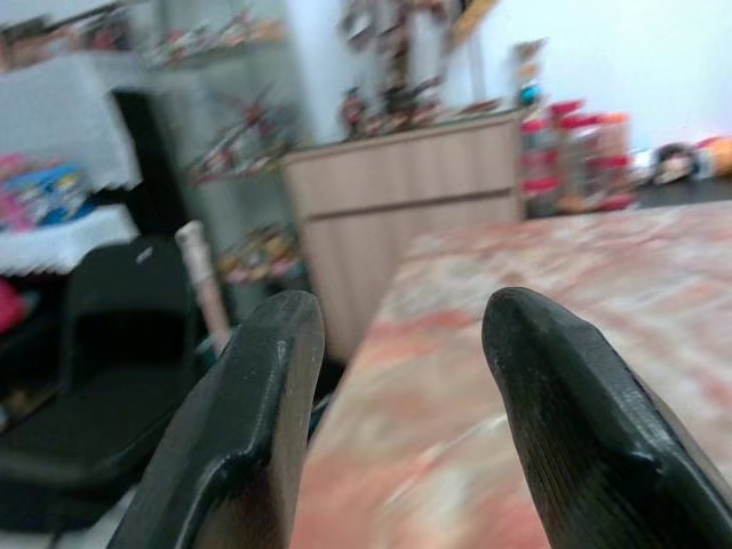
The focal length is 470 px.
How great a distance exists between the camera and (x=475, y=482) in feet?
0.998

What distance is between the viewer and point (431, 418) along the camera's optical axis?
373 millimetres

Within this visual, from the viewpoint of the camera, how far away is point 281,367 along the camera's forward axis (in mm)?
67

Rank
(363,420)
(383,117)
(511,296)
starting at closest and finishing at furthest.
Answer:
(511,296), (363,420), (383,117)

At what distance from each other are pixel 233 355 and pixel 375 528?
25.6 centimetres

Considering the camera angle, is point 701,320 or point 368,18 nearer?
point 701,320

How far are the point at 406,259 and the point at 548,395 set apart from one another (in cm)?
69.9

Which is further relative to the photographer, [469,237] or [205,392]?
[469,237]

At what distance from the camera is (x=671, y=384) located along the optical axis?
0.361 m

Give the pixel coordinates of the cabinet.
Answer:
[400,217]

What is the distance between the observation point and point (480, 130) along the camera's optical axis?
102.3cm

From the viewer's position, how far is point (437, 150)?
3.501ft

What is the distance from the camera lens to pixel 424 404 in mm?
393

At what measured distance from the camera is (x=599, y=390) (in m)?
0.063

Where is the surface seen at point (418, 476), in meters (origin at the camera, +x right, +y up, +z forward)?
(0.036, -0.137, 0.318)

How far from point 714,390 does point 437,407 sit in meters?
0.209

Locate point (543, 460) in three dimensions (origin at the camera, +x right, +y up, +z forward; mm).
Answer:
(29, -30, 76)
